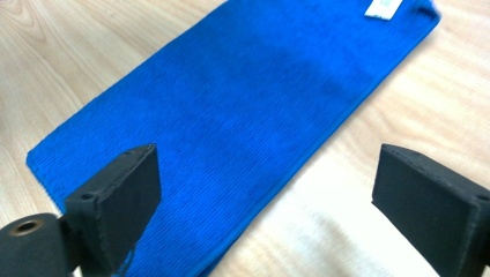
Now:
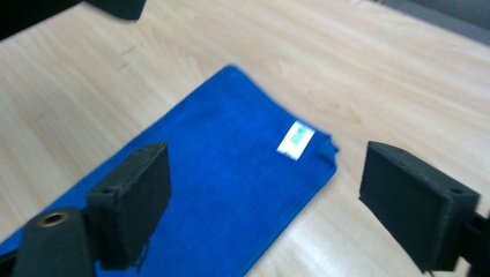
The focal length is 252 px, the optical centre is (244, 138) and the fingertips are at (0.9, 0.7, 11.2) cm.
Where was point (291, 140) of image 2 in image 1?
[381, 3]
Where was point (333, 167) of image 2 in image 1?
[435, 19]
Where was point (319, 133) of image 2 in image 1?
out of view
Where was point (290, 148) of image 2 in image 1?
[380, 10]
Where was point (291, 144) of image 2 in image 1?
[381, 6]
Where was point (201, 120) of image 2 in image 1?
out of view
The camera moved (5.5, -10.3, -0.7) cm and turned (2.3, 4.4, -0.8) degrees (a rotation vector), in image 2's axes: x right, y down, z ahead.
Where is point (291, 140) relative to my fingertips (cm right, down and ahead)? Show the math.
In image 1: (381, 3)
Lens distortion: small
With the camera's turn undone = (381, 3) rotated by (-2.3, -4.4, 0.8) degrees = (356, 22)
Parallax in y = 22 - 140 = -118 px
Pixels from centre = 22 - 138 = -116 px
Depth = (focal length * move down - pixels from centre * move ahead) / parallax = (252 * (-10.3) - (-116) * (-0.7)) / (-118) = (-2595.6 - 81.2) / (-118) = -2676.8 / (-118) = 22.7 cm
Right of the camera = (x - centre x) * depth / focal length = (291 - 244) * 22.7 / 252 = 4.2 cm
Down from the camera = (y - centre y) * depth / focal length = (140 - 138) * 22.7 / 252 = 0.2 cm
From the fingertips = (right, down, depth) - fingertips = (4.2, 0.2, 22.7) - (0.9, 0.7, 11.2) = (3.3, -0.5, 11.5) cm
Would the fingertips close on that exact spot? no
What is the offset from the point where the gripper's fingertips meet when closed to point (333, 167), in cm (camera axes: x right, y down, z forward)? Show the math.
In image 1: (435, 19)
Lens distortion: small
With the camera's turn undone = (435, 19) rotated by (-2.3, -4.4, 0.8) degrees = (405, 39)
Parallax in y = 39 - 167 = -128 px
Pixels from centre = 39 - 138 = -99 px
Depth = (focal length * move down - pixels from centre * move ahead) / parallax = (252 * (-10.3) - (-99) * (-0.7)) / (-128) = (-2595.6 - 69.3) / (-128) = -2664.9 / (-128) = 20.8 cm
Right of the camera = (x - centre x) * depth / focal length = (333 - 244) * 20.8 / 252 = 7.3 cm
Down from the camera = (y - centre y) * depth / focal length = (167 - 138) * 20.8 / 252 = 2.4 cm
From the fingertips = (right, down, depth) - fingertips = (7.3, 2.4, 20.8) - (0.9, 0.7, 11.2) = (6.4, 1.7, 9.6) cm
Would the fingertips close on that exact spot? no
